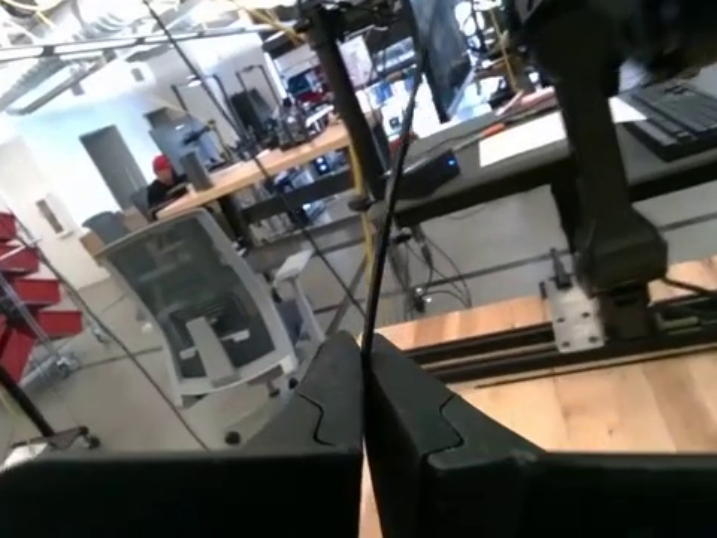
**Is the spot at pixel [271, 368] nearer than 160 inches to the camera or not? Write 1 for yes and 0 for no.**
1

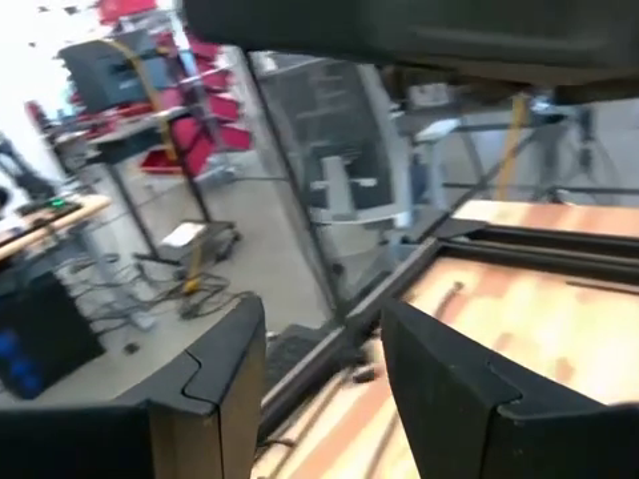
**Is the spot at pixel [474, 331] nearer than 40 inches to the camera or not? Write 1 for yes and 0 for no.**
1

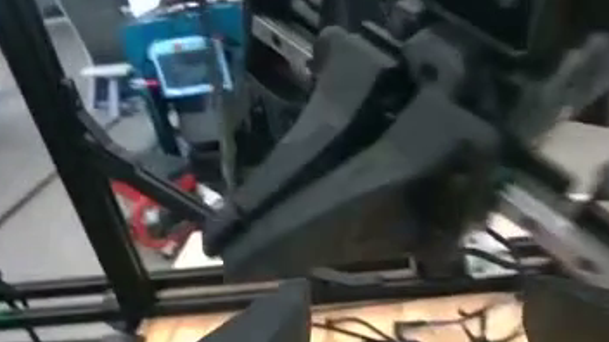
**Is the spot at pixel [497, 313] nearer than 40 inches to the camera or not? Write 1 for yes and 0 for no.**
1

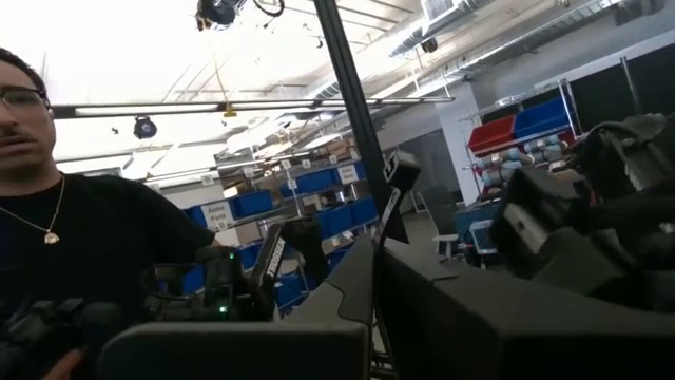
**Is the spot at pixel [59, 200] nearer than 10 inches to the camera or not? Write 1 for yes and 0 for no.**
0

